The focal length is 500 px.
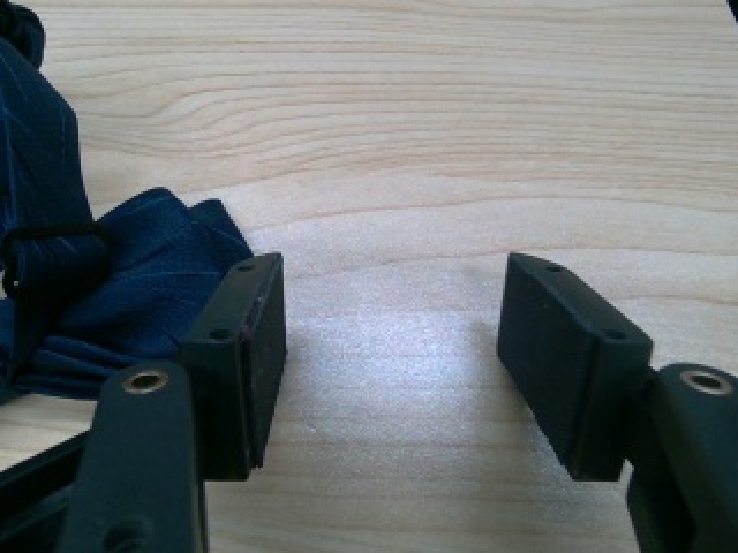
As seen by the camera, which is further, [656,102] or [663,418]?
[656,102]

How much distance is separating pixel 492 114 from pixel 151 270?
0.104 metres

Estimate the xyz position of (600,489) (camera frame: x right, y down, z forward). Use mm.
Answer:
(46, 42, 100)

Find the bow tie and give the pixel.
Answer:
(98, 302)

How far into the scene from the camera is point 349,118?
14.6 cm

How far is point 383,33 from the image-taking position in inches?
6.52

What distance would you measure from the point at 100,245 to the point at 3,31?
4.8cm

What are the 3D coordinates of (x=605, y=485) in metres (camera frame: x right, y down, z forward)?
(0.047, 0.042, 0.101)

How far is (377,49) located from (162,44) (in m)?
0.070

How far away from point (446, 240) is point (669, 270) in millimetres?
55

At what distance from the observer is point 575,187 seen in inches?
5.35

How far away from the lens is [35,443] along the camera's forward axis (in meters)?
0.099

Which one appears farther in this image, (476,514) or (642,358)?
(476,514)

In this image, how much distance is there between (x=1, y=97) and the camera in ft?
0.283

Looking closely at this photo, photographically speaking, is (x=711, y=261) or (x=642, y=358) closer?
(x=642, y=358)

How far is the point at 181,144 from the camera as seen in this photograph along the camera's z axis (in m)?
0.140

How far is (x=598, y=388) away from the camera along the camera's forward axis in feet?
0.232

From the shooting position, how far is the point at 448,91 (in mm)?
153
